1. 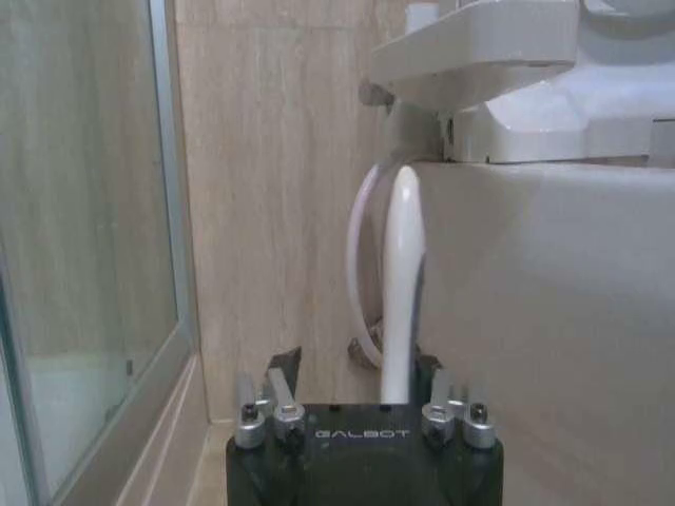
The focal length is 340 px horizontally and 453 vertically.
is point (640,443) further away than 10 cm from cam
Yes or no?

Yes

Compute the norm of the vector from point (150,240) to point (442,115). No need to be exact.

50 cm

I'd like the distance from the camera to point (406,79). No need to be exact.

29 cm

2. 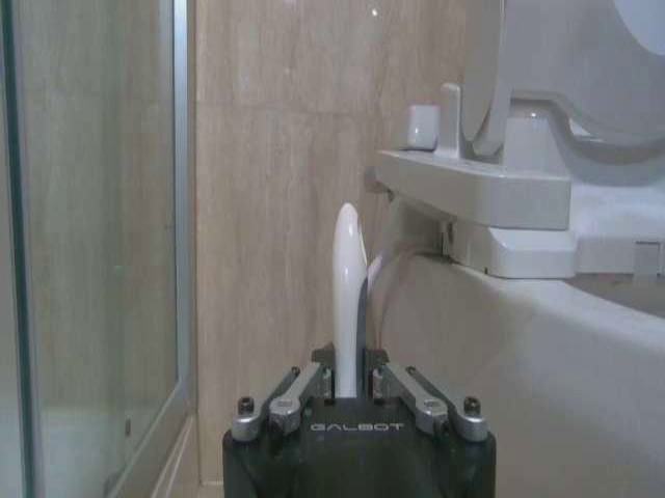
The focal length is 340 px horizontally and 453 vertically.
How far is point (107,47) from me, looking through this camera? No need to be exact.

44 cm

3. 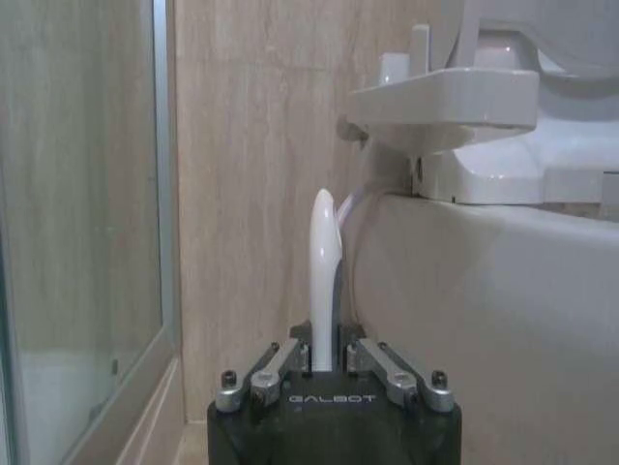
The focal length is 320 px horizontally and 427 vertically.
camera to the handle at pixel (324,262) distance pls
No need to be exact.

18 cm

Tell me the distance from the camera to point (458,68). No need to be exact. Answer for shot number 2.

72 cm

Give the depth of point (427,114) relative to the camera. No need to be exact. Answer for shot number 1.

45 cm

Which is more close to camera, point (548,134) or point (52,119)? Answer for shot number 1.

Point (548,134)

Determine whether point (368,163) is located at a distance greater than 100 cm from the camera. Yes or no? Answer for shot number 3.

No

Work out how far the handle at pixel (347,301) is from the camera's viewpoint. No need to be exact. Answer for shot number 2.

17 cm

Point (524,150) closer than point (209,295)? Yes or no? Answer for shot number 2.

Yes

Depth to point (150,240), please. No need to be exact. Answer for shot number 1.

59 cm

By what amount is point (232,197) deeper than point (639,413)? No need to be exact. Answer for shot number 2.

46 cm

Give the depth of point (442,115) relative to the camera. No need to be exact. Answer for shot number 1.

41 cm

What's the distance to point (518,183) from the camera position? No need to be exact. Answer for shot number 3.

30 cm

